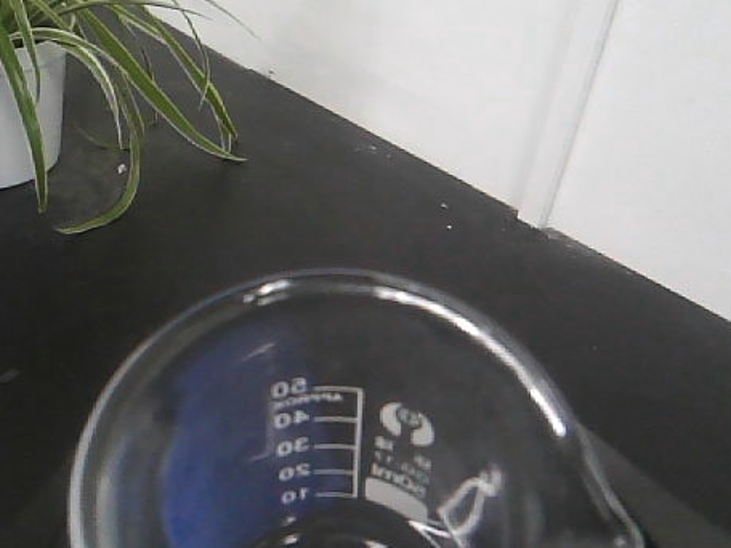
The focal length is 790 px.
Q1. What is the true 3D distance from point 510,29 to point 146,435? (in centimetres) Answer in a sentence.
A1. The straight-line distance between point 510,29 and point 146,435 is 71.4 centimetres.

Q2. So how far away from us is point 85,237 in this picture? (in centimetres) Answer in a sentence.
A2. From the viewpoint of this photo, point 85,237 is 65.8 centimetres away.

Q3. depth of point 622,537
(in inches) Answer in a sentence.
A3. The range from the camera to point 622,537 is 3.6 inches.

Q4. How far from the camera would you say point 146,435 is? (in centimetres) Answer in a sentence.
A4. Looking through the camera, point 146,435 is about 10.3 centimetres away.

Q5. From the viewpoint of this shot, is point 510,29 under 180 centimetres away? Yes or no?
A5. yes

